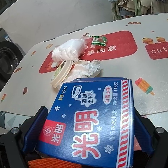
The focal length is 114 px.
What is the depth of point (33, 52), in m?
0.628
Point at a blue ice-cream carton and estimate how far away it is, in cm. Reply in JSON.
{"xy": [89, 121], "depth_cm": 8.9}
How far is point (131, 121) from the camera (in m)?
0.079
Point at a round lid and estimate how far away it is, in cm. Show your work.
Pixel: (62, 74)
Edges: (52, 86), (70, 60)
Size in pixels = √((70 - 52)² + (86 - 60)²) = 32 px
Real size ≈ 8.3 cm
Distance from the camera = focal length · real size / size in pixels = 114 · 8.3 / 32 = 29.6 cm
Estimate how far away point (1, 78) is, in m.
0.871
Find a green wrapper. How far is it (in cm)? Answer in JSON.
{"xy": [98, 39], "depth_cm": 37.8}
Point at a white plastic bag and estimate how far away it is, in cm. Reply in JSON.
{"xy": [69, 50], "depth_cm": 33.8}
